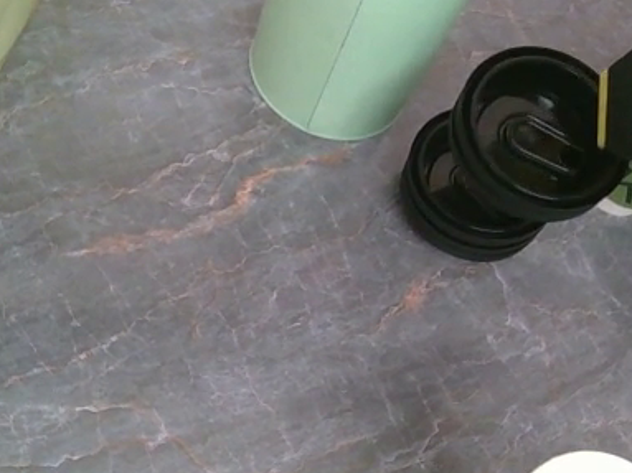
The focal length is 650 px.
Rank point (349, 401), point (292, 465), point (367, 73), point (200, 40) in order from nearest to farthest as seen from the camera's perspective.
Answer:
point (292, 465) < point (349, 401) < point (367, 73) < point (200, 40)

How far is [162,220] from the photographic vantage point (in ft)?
1.155

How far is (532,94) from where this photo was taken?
0.341m

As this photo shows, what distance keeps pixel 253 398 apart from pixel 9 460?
11.0cm

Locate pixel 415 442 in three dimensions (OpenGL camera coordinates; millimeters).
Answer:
(52, -108, -331)

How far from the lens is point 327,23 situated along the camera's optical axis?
1.099 feet

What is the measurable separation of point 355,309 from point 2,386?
17.7cm

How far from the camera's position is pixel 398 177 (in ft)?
1.337

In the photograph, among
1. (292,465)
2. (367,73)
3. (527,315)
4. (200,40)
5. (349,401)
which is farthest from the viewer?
(200,40)

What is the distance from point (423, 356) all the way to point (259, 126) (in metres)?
0.168

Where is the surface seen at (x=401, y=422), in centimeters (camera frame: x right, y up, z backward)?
(4.5, -9.8, -33.4)

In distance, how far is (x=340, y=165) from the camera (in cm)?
40.0

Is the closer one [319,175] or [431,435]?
[431,435]

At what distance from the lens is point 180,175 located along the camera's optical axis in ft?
1.206

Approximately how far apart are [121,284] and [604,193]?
24.4cm

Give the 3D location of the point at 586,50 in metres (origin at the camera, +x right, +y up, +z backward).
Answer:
(0.219, 0.150, -0.518)

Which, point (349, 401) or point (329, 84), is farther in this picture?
point (329, 84)

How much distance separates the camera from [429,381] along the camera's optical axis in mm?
349

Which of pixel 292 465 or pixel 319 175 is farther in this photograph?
pixel 319 175

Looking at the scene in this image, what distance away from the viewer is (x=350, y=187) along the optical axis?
39.4 centimetres

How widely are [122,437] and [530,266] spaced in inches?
10.17

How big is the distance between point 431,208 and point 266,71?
0.130 m

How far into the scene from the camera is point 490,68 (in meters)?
0.325
